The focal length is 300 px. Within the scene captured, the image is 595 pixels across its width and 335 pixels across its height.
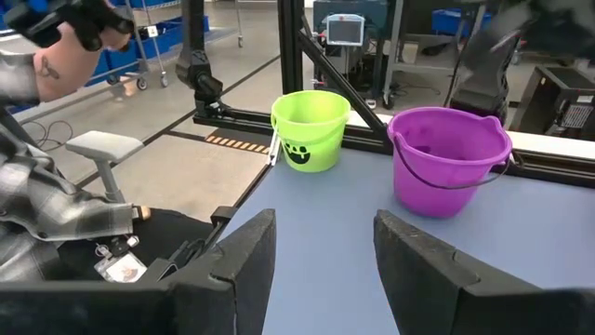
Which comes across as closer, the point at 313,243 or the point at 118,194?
the point at 313,243

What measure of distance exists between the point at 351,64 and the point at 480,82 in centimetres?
241.2

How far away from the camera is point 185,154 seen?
221.9 cm

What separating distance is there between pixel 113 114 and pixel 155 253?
8.834ft

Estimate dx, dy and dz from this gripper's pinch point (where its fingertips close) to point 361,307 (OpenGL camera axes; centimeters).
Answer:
(6.5, -15.0, -25.6)

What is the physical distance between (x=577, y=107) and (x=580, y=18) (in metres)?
1.960

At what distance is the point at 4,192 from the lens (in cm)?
58.4

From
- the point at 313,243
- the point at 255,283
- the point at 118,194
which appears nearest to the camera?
the point at 255,283

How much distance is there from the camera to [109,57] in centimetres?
293.7

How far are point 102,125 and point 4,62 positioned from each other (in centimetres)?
247.9

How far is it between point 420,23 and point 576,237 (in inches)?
126.19

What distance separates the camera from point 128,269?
662 millimetres

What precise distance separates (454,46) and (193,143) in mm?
2593

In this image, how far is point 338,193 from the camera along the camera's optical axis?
21.17 inches

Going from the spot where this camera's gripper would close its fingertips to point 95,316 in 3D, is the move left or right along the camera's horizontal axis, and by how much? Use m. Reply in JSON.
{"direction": "left", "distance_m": 0.035}

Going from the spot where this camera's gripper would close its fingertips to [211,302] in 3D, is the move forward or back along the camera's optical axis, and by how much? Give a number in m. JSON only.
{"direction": "back", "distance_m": 0.064}

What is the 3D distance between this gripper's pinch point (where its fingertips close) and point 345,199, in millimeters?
421

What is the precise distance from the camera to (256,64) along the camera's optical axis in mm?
3848

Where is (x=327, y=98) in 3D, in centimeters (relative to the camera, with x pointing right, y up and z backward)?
(5.7, 14.2, -60.4)

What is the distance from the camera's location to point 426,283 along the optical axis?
7.1 cm

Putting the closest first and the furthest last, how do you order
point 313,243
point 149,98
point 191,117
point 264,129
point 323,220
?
point 313,243, point 323,220, point 264,129, point 191,117, point 149,98

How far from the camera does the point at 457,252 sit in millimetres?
73

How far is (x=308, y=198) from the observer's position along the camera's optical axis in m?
0.529

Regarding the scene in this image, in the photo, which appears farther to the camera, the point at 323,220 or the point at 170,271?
the point at 323,220

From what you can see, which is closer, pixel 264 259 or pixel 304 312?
pixel 264 259

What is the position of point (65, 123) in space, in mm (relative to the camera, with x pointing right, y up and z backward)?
(-2135, 419, -2717)

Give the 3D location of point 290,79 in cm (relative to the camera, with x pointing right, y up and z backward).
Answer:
(-1.8, 18.3, -61.4)
